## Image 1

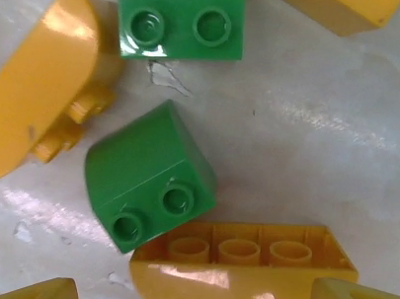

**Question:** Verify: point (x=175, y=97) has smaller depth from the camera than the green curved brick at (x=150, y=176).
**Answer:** no

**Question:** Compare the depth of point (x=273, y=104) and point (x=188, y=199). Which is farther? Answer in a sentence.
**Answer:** The farther one is point (x=273, y=104).

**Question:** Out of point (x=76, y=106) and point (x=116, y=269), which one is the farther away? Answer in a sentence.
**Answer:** It's point (x=116, y=269).

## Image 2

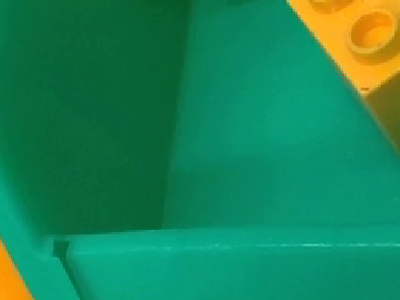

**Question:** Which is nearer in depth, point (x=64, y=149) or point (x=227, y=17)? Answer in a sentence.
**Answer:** It looks like point (x=64, y=149) is nearer.

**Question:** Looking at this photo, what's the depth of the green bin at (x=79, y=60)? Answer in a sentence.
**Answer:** It's about 15.2 centimetres away.

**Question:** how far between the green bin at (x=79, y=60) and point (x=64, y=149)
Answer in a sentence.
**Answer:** I get 2.3 centimetres.

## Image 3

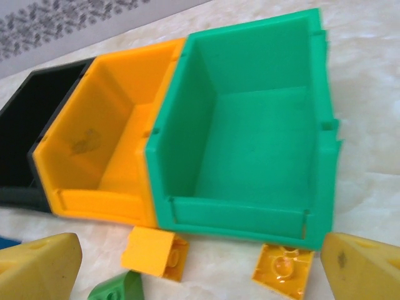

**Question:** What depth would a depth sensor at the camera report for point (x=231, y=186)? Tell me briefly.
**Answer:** About 22.2 centimetres.

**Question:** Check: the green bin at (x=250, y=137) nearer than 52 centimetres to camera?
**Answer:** yes

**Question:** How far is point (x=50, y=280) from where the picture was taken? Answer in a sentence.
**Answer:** The depth is 7.6 centimetres.

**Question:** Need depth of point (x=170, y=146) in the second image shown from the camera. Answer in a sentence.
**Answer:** It's about 18.3 centimetres away.

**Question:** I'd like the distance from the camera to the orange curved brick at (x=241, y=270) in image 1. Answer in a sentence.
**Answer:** The orange curved brick at (x=241, y=270) in image 1 sits about 10.9 centimetres away.

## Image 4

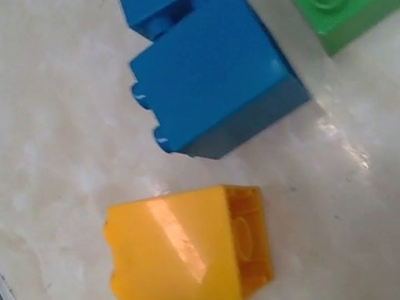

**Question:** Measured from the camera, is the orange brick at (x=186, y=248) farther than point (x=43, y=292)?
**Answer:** no

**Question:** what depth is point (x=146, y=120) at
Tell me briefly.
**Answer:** 15.9 centimetres from the camera.

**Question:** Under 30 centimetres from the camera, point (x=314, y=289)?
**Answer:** yes

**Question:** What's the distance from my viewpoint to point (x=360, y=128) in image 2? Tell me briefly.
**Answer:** 15.9 centimetres, roughly.

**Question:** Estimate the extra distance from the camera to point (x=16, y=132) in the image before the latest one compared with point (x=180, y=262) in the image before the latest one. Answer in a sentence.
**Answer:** It's 11.3 centimetres farther away.

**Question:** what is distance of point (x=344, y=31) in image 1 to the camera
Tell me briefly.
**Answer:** Roughly 11.5 centimetres.

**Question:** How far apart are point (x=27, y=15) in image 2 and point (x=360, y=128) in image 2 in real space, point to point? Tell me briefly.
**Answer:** Somewhere around 8.4 centimetres.

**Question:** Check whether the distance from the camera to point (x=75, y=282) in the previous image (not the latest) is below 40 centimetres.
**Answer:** yes

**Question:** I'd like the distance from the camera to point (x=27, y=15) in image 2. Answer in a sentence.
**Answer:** I'd estimate 13.8 centimetres.

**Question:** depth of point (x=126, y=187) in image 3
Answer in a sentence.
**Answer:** Point (x=126, y=187) in image 3 sits about 26.4 centimetres away.

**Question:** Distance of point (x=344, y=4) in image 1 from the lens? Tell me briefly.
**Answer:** 9.3 centimetres, roughly.

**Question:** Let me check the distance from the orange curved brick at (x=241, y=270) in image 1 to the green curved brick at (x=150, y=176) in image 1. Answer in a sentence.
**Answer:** I get 3.7 centimetres.

